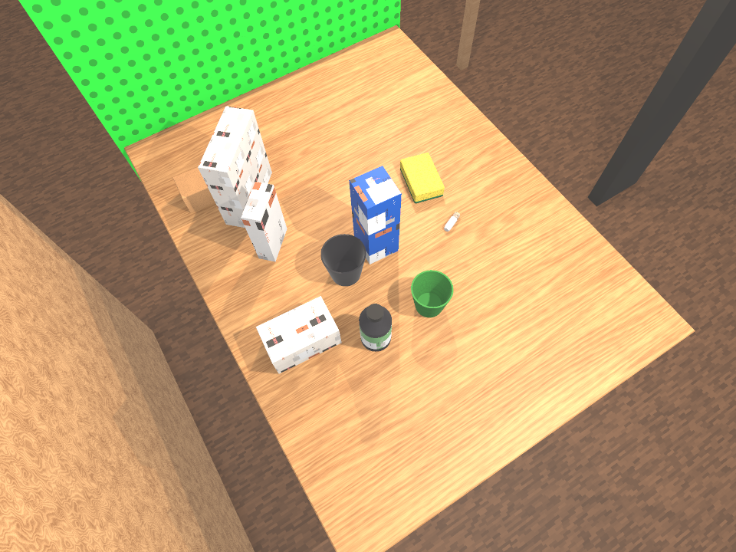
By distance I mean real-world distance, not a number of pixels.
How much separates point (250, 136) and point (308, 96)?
334 millimetres

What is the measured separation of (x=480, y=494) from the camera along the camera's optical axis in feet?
5.55

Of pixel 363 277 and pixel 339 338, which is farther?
pixel 363 277

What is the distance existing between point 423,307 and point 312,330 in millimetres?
209

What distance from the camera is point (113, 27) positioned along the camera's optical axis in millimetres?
1020

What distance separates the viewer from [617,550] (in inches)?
63.46

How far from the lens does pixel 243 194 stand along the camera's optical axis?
1056mm

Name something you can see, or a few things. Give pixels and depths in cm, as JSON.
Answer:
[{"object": "plug", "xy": [451, 221], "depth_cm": 111.5}]

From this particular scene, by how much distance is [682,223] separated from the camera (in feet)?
7.00

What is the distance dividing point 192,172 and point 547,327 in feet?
2.67

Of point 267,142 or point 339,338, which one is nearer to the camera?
point 339,338

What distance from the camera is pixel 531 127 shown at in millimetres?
2380

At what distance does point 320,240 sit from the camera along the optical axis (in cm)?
111.8

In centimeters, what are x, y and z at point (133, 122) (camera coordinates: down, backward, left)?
(-35.7, -120.8, 54.5)

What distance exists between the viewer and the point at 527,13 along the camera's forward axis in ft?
8.95

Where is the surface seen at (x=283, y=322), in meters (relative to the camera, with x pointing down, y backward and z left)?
(0.086, -0.960, 0.156)

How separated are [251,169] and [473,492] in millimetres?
1260

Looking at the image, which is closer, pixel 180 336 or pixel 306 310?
pixel 306 310
